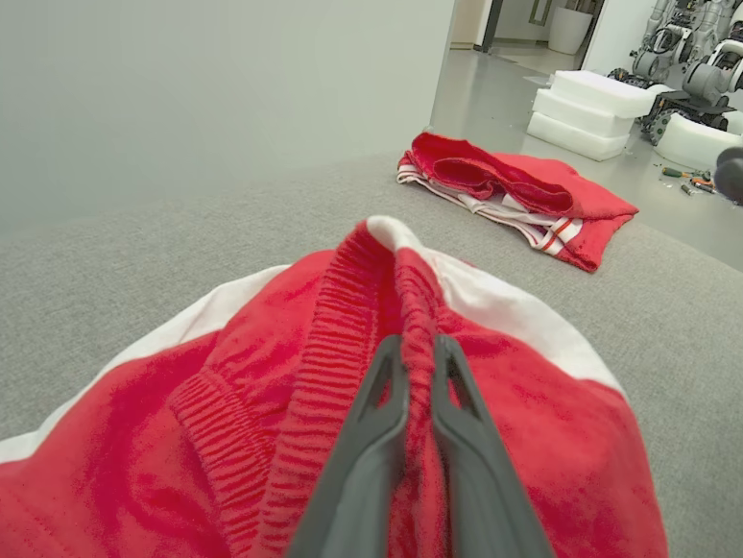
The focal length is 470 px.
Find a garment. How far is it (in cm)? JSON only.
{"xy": [530, 193], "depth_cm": 36.9}
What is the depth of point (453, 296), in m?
0.129
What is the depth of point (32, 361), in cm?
18.8
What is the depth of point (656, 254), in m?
0.419
